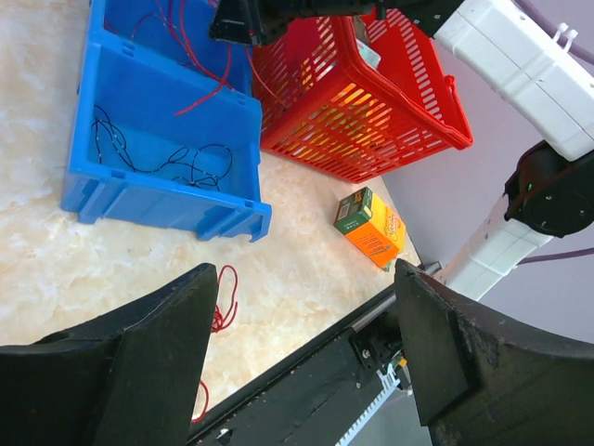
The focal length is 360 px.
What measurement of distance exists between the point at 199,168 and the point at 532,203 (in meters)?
0.404

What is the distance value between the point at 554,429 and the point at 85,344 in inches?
3.22

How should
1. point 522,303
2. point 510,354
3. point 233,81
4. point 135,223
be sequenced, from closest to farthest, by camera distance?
point 510,354, point 135,223, point 233,81, point 522,303

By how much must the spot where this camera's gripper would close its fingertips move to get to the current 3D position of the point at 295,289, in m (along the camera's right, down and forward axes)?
(-0.010, 0.080, 0.400)

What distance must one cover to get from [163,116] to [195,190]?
14.6cm

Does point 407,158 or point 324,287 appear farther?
point 407,158

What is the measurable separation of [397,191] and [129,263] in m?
0.678

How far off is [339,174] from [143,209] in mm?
415

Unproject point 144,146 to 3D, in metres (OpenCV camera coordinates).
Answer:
(-0.200, -0.098, 0.459)

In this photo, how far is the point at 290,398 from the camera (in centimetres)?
47.0

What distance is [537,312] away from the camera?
30.24 inches

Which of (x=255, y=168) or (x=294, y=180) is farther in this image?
(x=294, y=180)

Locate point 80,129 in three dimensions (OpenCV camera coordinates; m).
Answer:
(-0.185, -0.079, 0.300)

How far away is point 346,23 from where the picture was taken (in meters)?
0.437

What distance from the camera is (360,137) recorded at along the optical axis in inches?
23.07

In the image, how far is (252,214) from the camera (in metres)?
0.404

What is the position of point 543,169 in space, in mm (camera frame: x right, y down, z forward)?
(245, -55, 364)

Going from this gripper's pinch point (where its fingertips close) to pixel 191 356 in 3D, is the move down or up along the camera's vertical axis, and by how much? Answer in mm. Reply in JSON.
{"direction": "down", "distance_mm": 24}

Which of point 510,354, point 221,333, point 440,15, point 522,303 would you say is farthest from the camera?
point 522,303

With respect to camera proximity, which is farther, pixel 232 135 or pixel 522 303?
pixel 522 303

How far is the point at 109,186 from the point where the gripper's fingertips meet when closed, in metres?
0.240

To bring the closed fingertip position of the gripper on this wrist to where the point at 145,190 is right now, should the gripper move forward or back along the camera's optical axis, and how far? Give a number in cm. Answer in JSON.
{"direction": "forward", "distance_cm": 18.1}

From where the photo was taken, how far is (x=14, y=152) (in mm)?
362

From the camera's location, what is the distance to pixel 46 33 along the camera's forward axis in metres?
0.430

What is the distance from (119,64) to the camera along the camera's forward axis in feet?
1.184

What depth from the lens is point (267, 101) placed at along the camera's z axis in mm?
589

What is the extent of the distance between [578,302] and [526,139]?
0.341 m
